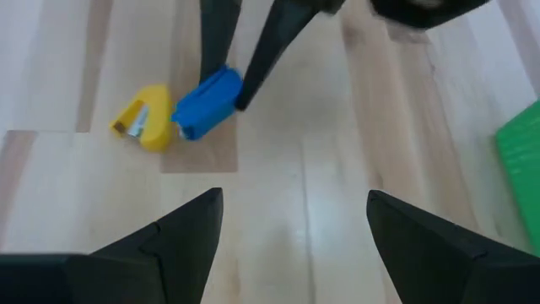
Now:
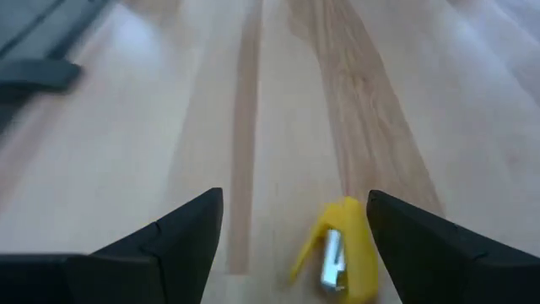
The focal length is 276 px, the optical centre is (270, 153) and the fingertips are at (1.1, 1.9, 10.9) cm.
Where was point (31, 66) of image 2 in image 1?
out of view
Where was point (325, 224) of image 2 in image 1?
[139, 100]
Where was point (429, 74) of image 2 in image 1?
out of view
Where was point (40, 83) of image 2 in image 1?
out of view
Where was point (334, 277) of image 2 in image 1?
[137, 131]
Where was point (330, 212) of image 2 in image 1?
[144, 92]
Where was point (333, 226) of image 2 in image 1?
[144, 102]
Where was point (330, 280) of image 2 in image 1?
[135, 133]
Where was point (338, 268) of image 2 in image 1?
[141, 127]
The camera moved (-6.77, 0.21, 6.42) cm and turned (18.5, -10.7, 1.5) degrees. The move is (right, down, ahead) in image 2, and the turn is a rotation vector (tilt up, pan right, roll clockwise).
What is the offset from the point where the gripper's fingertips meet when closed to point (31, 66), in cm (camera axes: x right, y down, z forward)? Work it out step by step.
In image 1: out of view, so can't triangulate
Depth by eye ≈ 18.4 cm
Right of the camera ≈ -16.1 cm
Down from the camera ≈ -5.9 cm
Offset = (right, down, depth) - fingertips = (-16.1, -5.9, 18.4) - (1.1, 1.9, 10.9) = (-17.2, -7.8, 7.5) cm
Between the fingers? no
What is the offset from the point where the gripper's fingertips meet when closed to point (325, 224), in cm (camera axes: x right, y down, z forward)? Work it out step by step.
In image 1: (139, 100)
Lens distortion: small
Without the rotation = (139, 100) rotated by (-18.5, 10.7, -1.5) degrees = (199, 193)
Shift in x = 199 - 325 = -126 px
Pixels from centre = 199 - 270 = -71 px
Depth = (focal length * move right - pixels from centre * move ahead) / shift = (276 * (-6.77) - (-71) * 6.42) / (-126) = (-1868.52 - (-455.82)) / (-126) = -1412.7 / (-126) = 11.2 cm
Right of the camera = (x - centre x) * depth / focal length = (325 - 270) * 11.2 / 276 = 2.2 cm
Down from the camera = (y - centre y) * depth / focal length = (224 - 153) * 11.2 / 276 = 2.9 cm
Offset = (right, down, depth) - fingertips = (2.2, 2.9, 11.2) - (1.1, 1.9, 10.9) = (1.1, 1.0, 0.3) cm
Between the fingers? maybe
